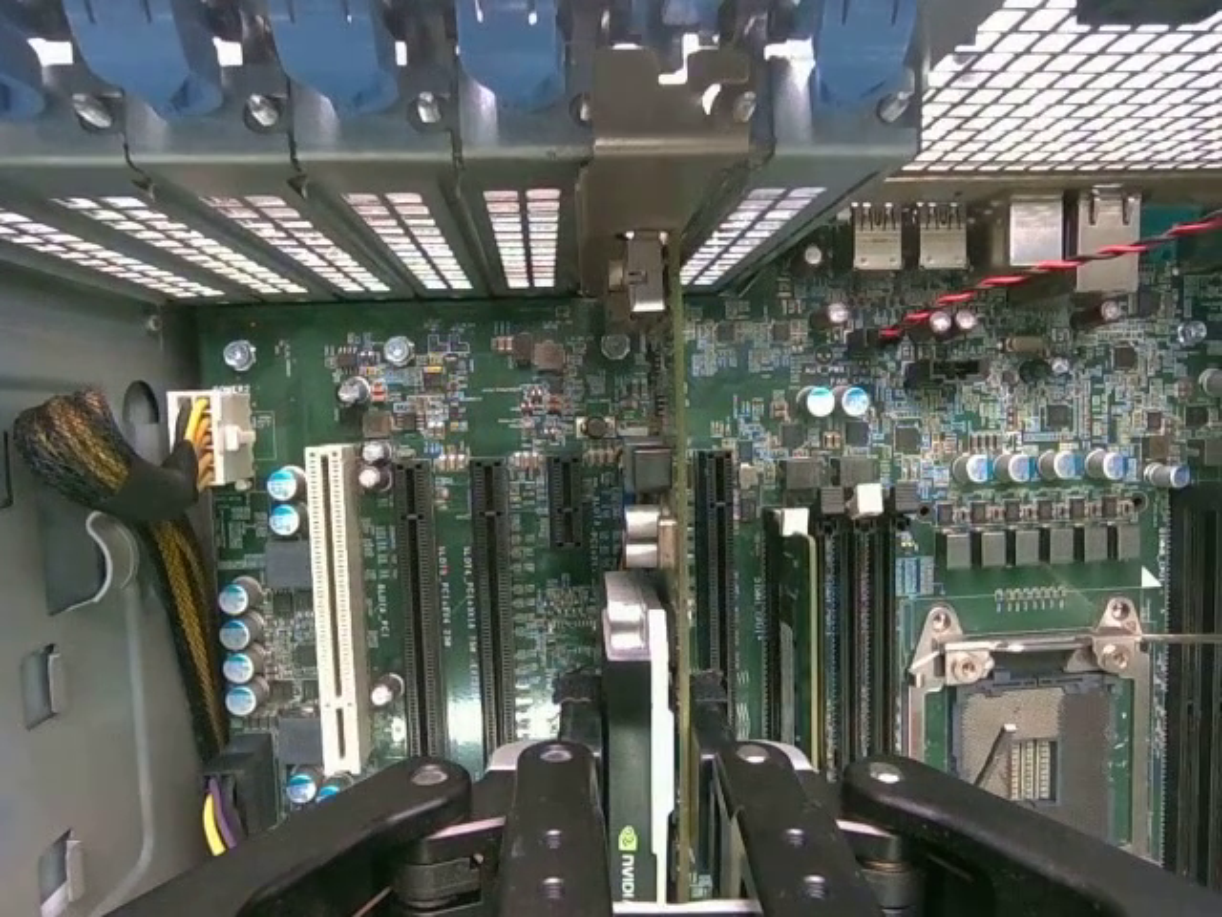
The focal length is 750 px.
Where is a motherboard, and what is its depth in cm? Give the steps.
Position in the image: (927, 539)
Edges: (212, 497), (1171, 549)
Size in pixels = sqrt((1171 - 212)^2 + (549 - 497)^2) = 960 px
True size: about 27.7 cm
Distance from the camera = focal length * true size / size in pixels = 750 * 27.7 / 960 = 21.6 cm
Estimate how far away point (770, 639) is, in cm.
21.3
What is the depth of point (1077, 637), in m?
0.221
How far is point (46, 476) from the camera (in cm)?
13.3
